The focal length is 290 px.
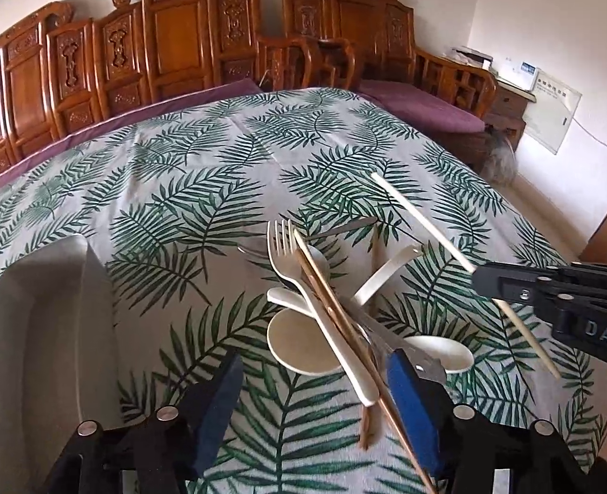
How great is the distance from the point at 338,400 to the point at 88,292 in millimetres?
190

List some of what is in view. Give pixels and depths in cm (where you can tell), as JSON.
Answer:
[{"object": "tablecloth", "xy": [203, 158], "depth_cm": 37.9}, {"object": "slanted pale chopstick", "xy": [426, 223]}, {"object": "curved cream spoon handle", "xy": [380, 277], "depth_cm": 21.2}, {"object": "cream fork", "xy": [326, 321], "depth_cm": 18.7}, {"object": "round cream spoon", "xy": [297, 343], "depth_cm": 17.3}, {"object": "grey rectangular tray", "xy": [32, 338]}]

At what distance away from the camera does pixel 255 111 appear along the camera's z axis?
518 millimetres

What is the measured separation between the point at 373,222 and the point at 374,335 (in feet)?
0.452

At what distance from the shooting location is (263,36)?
3.105ft

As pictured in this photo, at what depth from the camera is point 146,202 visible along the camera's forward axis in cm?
30.9

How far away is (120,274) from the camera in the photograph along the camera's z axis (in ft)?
0.766

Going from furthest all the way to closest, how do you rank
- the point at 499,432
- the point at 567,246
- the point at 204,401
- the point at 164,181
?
the point at 567,246 → the point at 164,181 → the point at 204,401 → the point at 499,432

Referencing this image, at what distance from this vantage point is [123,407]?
152mm

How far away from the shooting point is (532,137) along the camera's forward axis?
121.5 cm

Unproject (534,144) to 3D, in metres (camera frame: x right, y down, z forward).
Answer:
(1.303, -0.640, 1.220)

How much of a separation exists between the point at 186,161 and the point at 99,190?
0.134m

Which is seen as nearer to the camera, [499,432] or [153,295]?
[499,432]

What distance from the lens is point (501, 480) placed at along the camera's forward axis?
4.58 inches

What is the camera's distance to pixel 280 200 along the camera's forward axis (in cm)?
31.1

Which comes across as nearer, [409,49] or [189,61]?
[189,61]

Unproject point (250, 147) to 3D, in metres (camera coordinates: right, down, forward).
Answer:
(-0.076, -0.143, 0.399)

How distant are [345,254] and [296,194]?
0.331 feet
